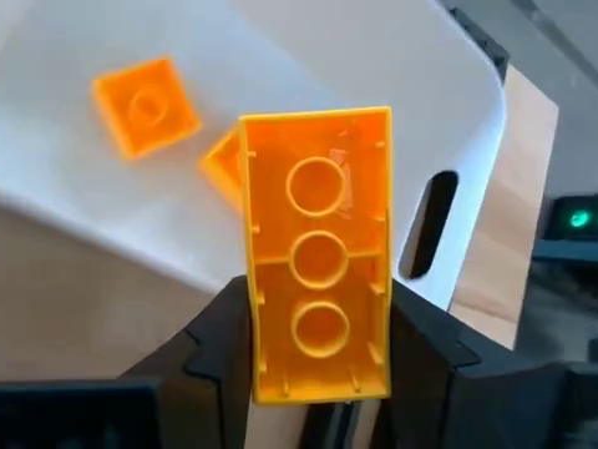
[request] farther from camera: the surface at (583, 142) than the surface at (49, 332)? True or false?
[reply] true
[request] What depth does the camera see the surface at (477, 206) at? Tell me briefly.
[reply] The estimated depth of the surface at (477, 206) from the camera is 7.2 inches.
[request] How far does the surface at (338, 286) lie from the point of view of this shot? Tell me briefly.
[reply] Seen from the camera, the surface at (338, 286) lies at a depth of 3.6 inches.
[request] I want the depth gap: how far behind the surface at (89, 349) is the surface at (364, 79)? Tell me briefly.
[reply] The range offset of the surface at (364, 79) beyond the surface at (89, 349) is 2.1 inches.
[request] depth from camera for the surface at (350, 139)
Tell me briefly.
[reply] In camera coordinates, the surface at (350, 139) has a depth of 3.5 inches.
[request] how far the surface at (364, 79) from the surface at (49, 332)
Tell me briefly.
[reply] The 3D distance between the surface at (364, 79) and the surface at (49, 332) comes to 7.8 inches.
